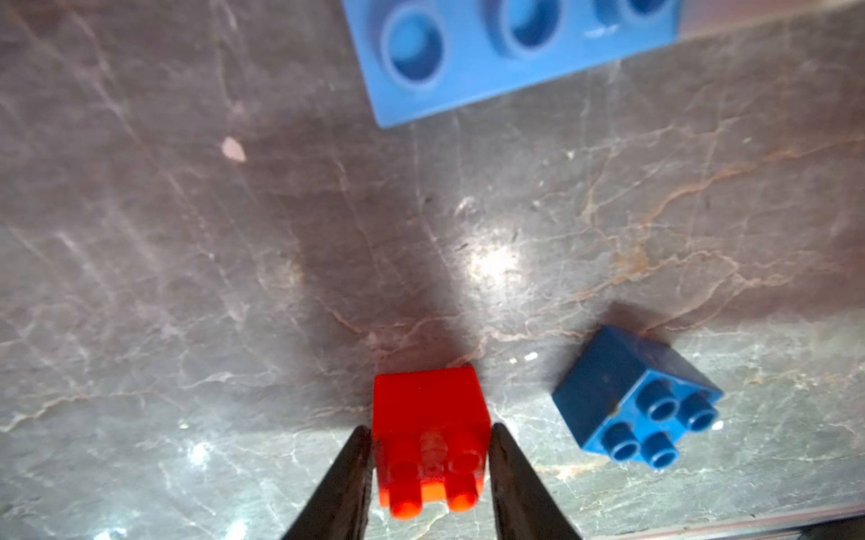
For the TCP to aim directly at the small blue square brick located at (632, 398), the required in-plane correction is 5.6 centimetres to the right and 2.0 centimetres up.
